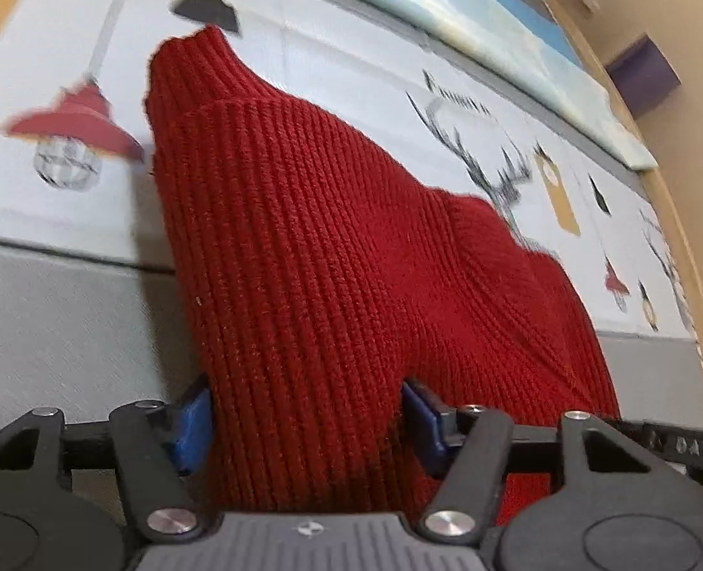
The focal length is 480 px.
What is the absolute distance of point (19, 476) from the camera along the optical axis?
59 millimetres

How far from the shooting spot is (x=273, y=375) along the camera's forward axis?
0.423ft

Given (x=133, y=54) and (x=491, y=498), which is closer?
(x=491, y=498)

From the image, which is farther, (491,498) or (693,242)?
(693,242)

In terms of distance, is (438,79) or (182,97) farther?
(438,79)

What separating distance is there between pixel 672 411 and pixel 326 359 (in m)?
0.657

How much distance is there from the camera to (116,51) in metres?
0.238

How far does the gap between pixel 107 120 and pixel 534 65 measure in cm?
75.3

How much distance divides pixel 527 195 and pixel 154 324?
16.06 inches

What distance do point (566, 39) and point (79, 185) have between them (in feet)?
4.270

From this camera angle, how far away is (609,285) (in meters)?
0.535

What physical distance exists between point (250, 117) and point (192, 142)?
0.022 metres

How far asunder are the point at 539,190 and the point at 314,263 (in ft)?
1.431

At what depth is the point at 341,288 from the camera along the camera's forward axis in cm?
14.1

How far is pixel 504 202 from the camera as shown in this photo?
1.422ft

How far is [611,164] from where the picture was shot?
0.782m

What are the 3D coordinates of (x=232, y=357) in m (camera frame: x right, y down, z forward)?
(-0.034, 0.021, 0.131)

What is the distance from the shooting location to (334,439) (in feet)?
0.408

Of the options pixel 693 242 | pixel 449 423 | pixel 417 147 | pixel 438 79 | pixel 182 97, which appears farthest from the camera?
pixel 693 242

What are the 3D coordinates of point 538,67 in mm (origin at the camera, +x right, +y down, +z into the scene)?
(344, -388, 743)

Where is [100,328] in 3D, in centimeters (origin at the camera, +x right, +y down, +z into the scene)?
(-10.5, 1.9, 17.9)

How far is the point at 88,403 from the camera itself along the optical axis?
0.538 ft

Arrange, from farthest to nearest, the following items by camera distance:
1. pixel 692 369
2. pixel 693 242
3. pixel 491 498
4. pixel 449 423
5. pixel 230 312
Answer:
pixel 693 242 > pixel 692 369 > pixel 230 312 > pixel 449 423 > pixel 491 498
